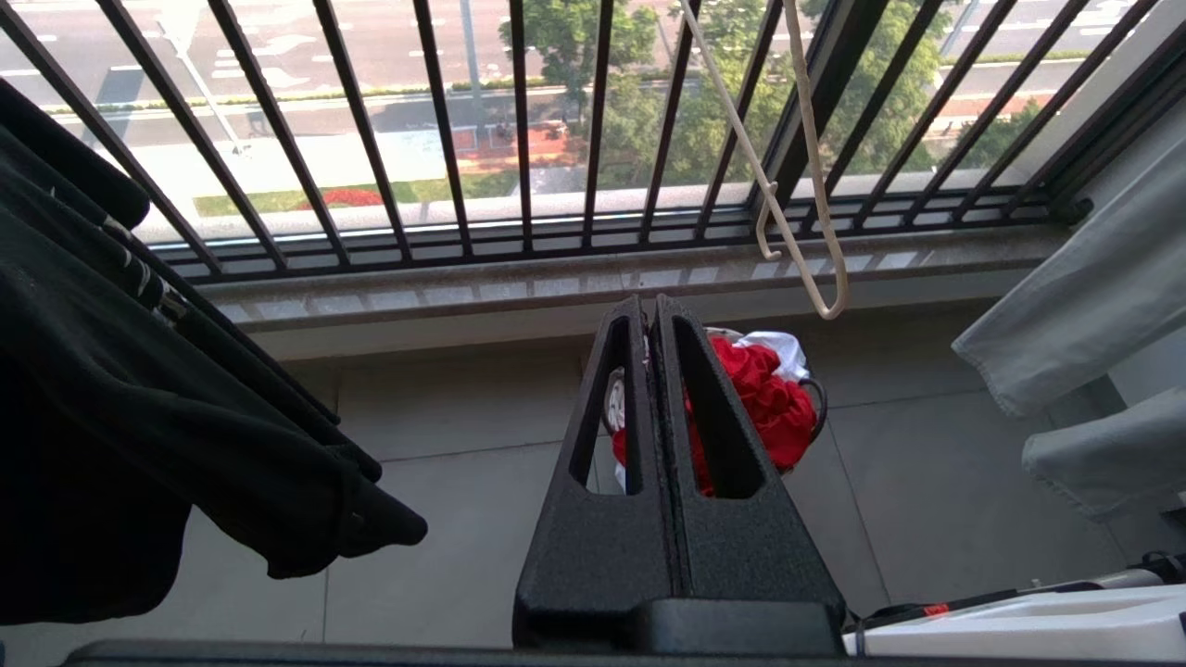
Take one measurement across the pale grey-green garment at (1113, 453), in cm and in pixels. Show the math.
Actual size ≈ 13.8 cm
Opposite edges: (1101, 418), (1132, 510)
Size in pixels = √((1132 − 1101)² + (510 − 418)²) = 97 px
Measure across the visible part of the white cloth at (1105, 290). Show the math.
Actual size ≈ 18.6 cm
Opposite edges: (1068, 242), (1146, 344)
Size in pixels = √((1146 − 1068)² + (344 − 242)²) = 128 px
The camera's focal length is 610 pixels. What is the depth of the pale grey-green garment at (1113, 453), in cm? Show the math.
Distance = focal length × actual size / size in pixels = 610 × 13.8 / 97 = 86.8 cm
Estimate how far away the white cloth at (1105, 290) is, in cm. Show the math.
Distance = focal length × actual size / size in pixels = 610 × 18.6 / 128 = 88.6 cm
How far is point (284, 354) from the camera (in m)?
1.408
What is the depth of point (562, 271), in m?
1.364
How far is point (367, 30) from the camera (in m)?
0.868
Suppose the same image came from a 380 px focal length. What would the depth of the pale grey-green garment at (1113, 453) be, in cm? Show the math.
Distance = focal length × actual size / size in pixels = 380 × 13.8 / 97 = 54.1 cm
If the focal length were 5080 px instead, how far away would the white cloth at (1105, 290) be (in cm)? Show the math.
Distance = focal length × actual size / size in pixels = 5080 × 18.6 / 128 = 738.2 cm
